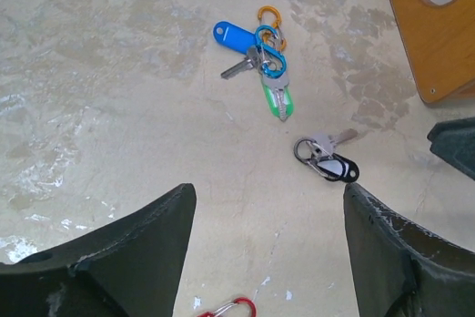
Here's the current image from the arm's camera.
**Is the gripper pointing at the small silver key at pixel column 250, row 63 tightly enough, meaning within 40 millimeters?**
no

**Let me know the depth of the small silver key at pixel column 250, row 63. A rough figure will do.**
about 333 millimeters

